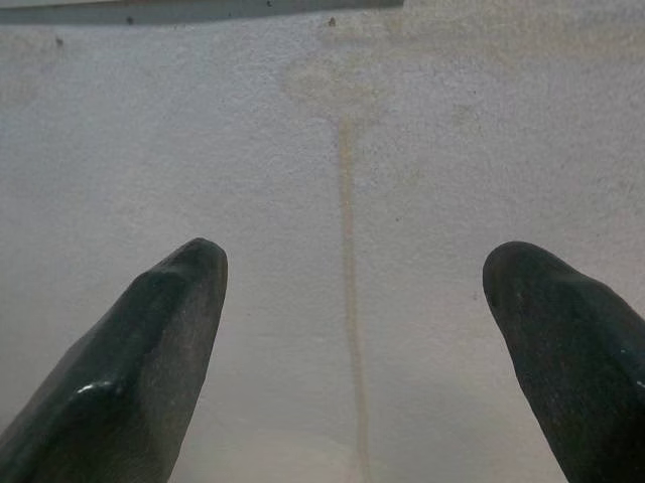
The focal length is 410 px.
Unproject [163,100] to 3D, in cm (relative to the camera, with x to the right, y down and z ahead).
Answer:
(-9.4, -8.1, 24.0)

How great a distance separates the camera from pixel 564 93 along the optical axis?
19.0 centimetres

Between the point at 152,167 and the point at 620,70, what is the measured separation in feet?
0.853

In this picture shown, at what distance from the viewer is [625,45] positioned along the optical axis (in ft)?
0.580

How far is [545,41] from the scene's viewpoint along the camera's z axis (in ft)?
0.599

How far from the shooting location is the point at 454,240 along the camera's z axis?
240 millimetres

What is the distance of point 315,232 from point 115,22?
0.165m

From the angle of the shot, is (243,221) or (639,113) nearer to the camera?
(639,113)

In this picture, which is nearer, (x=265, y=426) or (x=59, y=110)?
(x=59, y=110)

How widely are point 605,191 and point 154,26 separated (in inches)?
10.01

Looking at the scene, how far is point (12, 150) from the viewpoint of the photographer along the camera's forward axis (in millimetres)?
284

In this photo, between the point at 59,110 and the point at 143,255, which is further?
the point at 143,255

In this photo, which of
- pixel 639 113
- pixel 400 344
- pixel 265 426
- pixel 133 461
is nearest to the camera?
pixel 133 461

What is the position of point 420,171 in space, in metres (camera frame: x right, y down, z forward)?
(0.055, -0.036, 0.225)

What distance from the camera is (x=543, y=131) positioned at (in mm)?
200

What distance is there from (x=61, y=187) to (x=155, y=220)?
2.92 inches

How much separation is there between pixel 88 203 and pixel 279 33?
7.40 inches

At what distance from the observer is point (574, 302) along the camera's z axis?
70 mm

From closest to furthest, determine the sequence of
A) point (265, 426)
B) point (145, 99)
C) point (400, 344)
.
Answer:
point (145, 99) → point (400, 344) → point (265, 426)

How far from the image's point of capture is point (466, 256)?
24.3cm

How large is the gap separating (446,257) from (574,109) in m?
0.101

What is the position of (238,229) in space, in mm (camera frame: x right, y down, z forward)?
(-57, -4, 273)

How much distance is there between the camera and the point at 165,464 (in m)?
0.068
